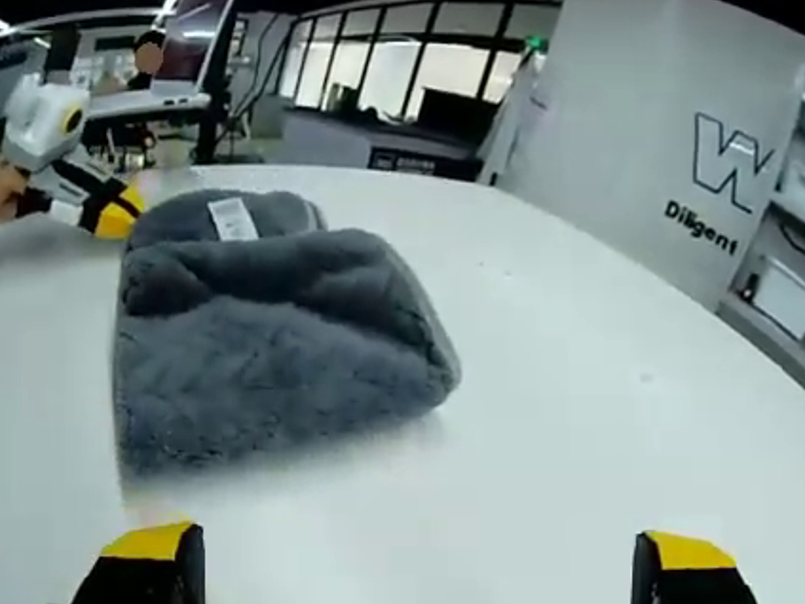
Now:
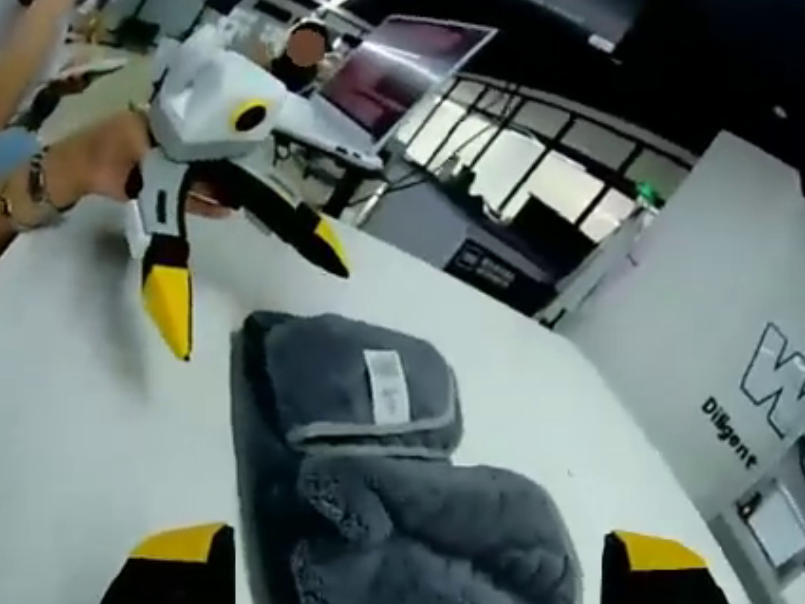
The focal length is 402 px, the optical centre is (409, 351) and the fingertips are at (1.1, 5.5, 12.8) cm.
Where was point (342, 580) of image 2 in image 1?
[156, 333]
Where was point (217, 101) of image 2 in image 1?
[50, 120]
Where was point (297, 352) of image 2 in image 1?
[149, 221]
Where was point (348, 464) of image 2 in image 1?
[162, 252]
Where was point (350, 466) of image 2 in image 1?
[158, 249]
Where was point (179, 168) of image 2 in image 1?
[49, 171]
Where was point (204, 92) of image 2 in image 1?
[40, 119]
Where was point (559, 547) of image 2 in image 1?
[382, 263]
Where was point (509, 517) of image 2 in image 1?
[312, 249]
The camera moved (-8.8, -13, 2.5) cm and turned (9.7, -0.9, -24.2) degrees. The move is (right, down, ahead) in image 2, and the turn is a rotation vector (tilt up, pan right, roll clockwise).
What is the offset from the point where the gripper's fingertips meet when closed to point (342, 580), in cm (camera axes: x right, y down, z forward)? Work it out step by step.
Same point in image 1: (156, 333)
Lens distortion: too large to triangulate
Depth ~ 15.2 cm
Right of the camera ~ -2.9 cm
Down from the camera ~ 9.9 cm
Offset = (right, down, depth) - fingertips = (-2.9, 9.9, 15.2) - (1.1, 5.5, 12.8) = (-4.0, 4.4, 2.4) cm
Would the fingertips close on that exact spot? no
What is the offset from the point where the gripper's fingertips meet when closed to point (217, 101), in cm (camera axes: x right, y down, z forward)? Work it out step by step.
Same point in image 1: (50, 120)
Lens distortion: too large to triangulate
Depth ~ 17.7 cm
Right of the camera ~ -11.0 cm
Down from the camera ~ -14.3 cm
Offset = (right, down, depth) - fingertips = (-11.0, -14.3, 17.7) - (1.1, 5.5, 12.8) = (-12.1, -19.8, 4.9) cm
Would the fingertips close on that exact spot? no
